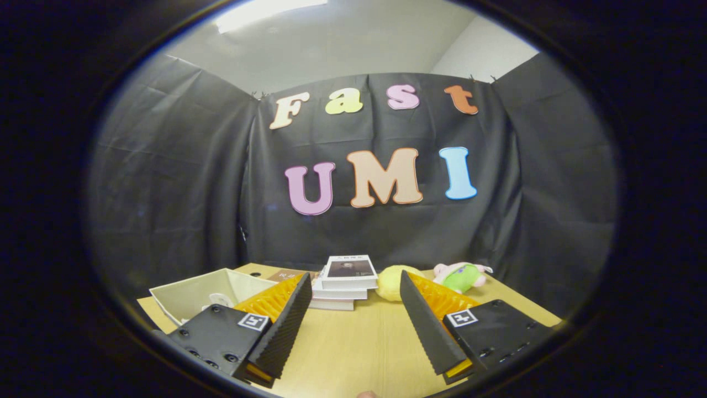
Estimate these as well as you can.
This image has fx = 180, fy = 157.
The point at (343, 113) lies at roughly 1010 millimeters from the camera.
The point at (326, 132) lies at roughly 1024 millimeters from the camera.
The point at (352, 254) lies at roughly 960 millimeters from the camera.
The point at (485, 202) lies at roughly 763 millimeters from the camera.
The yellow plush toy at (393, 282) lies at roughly 492 millimeters from the camera.
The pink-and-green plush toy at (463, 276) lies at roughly 433 millimeters from the camera.
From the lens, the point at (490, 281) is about 492 millimeters away.
